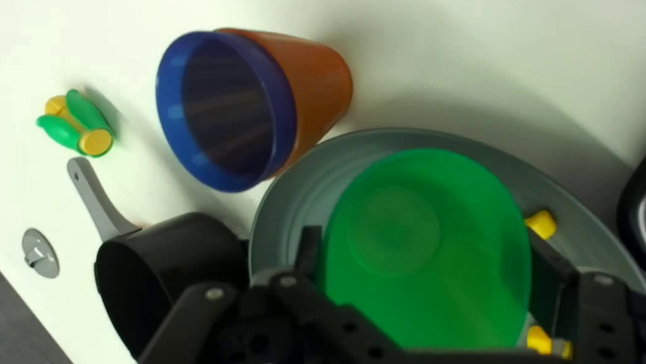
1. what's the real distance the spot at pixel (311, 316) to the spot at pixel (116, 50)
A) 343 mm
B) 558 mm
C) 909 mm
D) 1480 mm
A
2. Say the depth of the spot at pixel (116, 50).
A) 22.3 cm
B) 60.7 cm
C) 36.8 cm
C
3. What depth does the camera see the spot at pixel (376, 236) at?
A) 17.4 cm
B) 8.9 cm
A
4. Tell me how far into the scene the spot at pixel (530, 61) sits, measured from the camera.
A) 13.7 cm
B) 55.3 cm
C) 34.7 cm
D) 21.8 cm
D
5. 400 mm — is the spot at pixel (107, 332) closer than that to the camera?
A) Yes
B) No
B
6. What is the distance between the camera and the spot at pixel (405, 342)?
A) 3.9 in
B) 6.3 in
B
